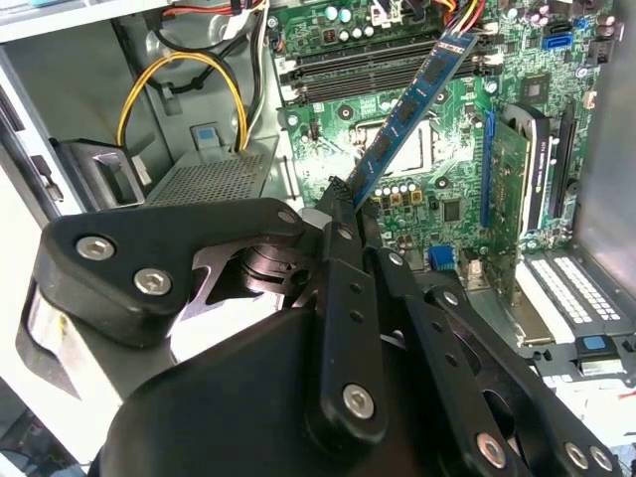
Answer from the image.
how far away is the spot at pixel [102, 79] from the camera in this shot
I'd estimate 256 mm.
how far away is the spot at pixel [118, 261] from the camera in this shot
I'd estimate 73 mm.
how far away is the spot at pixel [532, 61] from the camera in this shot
I'd estimate 290 mm.
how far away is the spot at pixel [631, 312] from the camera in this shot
I'd estimate 298 mm.
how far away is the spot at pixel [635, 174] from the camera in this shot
I'd estimate 282 mm.
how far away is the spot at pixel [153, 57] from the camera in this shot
I'd estimate 302 mm.
